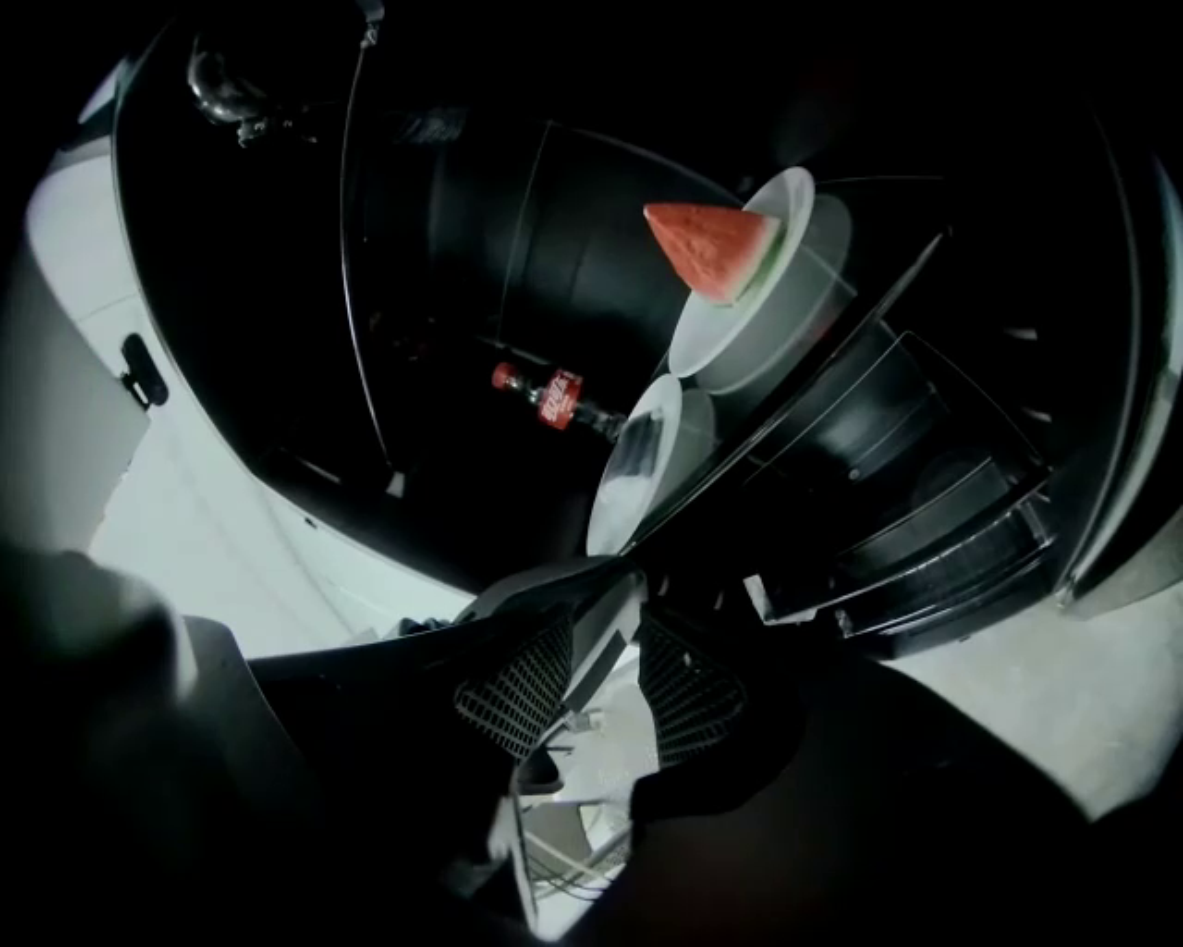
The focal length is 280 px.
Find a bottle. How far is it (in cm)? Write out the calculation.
Location: (557, 400)
Edges: (546, 423), (571, 373)
Apparent span = √((571 − 546)² + (423 − 373)²) = 56 px
Physical span ≈ 5.5 cm
Depth = focal length × physical span / apparent span = 280 × 5.5 / 56 = 27.5 cm
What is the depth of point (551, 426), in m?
0.28
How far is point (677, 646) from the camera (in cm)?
7.9
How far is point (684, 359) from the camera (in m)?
0.17
